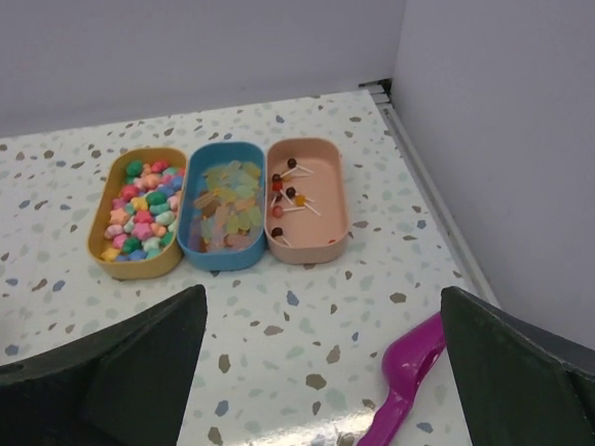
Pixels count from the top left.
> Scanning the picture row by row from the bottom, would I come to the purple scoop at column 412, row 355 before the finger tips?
Yes.
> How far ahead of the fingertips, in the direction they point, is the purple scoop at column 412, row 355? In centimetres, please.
8.5 centimetres ahead.
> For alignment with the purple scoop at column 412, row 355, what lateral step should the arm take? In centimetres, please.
Should be 8.4 centimetres to the right.
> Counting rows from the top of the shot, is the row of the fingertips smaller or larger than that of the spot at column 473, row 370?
The row number is smaller for the fingertips.
